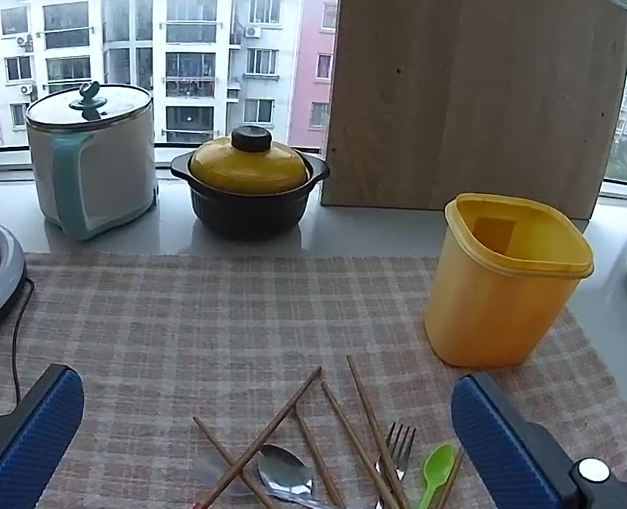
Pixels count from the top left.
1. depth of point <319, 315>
46.6 cm
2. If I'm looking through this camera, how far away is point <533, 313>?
37.9 cm
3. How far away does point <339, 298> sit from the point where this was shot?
49.2 cm
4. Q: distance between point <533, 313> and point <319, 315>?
21.6 cm
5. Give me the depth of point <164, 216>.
58.2 cm
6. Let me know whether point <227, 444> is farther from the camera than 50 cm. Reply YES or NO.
NO
